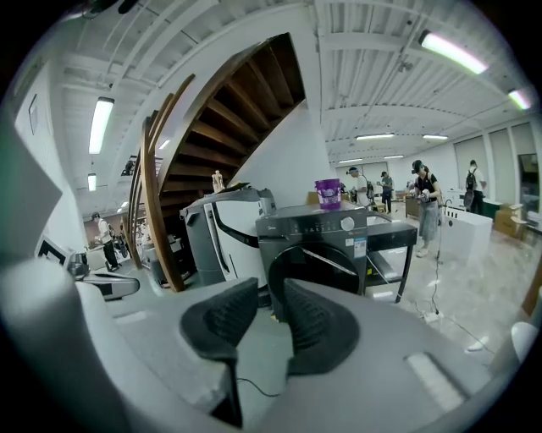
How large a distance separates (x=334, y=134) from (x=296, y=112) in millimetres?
2111

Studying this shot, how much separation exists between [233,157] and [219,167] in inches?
11.14

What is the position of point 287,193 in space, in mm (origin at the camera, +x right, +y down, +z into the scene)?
(255, -399, 2100)

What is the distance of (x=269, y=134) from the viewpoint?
6.329 feet

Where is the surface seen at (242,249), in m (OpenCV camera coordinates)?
(-0.228, 0.253, 0.958)

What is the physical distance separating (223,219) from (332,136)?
13.139 ft

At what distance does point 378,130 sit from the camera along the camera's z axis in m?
2.60

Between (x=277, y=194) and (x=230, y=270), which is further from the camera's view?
(x=277, y=194)

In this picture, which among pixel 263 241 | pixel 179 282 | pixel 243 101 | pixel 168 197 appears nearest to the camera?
pixel 263 241

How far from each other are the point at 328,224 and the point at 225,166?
78.18 inches

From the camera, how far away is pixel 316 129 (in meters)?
1.88

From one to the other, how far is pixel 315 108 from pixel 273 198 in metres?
1.73

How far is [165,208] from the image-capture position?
1597 millimetres

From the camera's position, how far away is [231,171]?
2.20 metres

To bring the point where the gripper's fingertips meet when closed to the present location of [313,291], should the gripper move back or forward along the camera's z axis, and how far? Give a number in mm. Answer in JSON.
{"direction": "back", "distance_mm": 23}

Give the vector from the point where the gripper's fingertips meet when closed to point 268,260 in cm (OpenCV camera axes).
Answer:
(-1.3, 20.4, 63.8)

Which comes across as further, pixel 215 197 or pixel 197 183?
pixel 197 183

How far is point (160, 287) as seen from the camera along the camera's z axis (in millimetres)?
1420

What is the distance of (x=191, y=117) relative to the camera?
897 millimetres

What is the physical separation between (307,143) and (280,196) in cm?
100.4

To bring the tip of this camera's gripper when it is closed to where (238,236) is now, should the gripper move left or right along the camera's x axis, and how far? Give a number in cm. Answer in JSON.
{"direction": "left", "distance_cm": 25.0}

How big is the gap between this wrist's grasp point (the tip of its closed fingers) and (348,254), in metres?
0.62

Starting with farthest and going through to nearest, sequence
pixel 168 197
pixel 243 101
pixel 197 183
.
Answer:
pixel 197 183 > pixel 168 197 > pixel 243 101

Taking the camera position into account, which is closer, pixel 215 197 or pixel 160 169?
pixel 215 197

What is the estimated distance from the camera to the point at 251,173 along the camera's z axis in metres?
2.15

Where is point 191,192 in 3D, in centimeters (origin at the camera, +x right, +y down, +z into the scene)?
(-133.5, -41.4, 191.1)

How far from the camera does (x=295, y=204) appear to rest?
6.924ft
